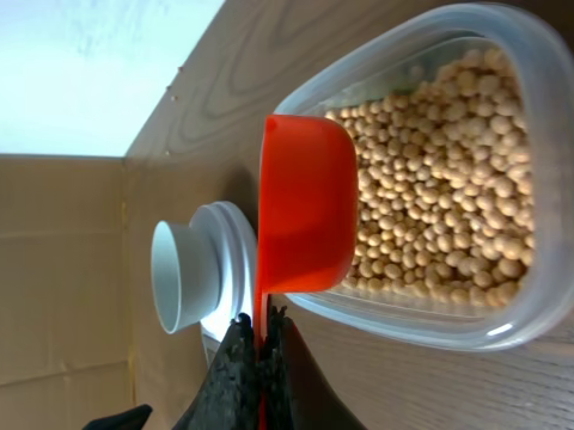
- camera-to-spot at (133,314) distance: 1.051 meters.
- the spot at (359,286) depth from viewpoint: 0.188 meters.
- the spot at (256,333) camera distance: 0.089 meters.
